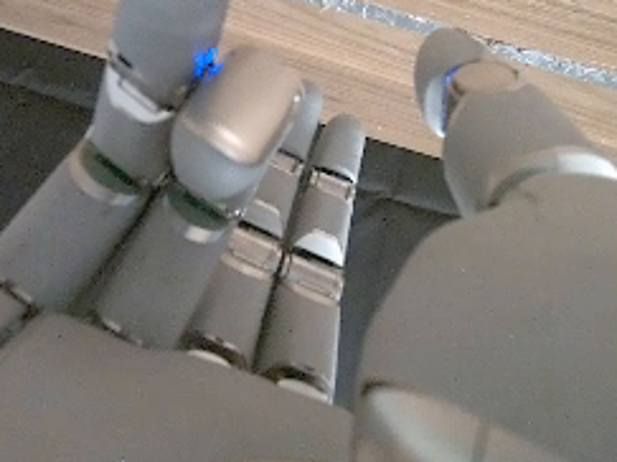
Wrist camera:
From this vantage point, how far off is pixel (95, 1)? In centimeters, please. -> 40.4 centimeters.
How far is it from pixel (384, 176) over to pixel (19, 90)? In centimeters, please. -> 37.0 centimeters.
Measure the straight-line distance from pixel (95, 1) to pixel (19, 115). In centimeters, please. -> 18.4 centimeters.
